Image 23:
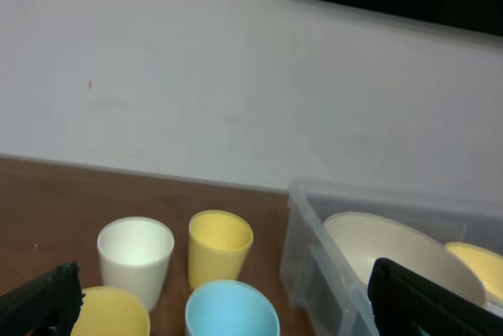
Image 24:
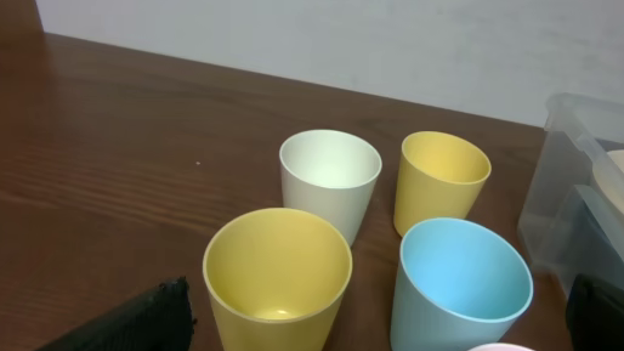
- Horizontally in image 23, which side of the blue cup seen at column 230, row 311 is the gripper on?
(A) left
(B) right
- (A)
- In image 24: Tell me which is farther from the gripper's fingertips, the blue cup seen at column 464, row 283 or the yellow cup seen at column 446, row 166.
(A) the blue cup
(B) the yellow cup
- (B)
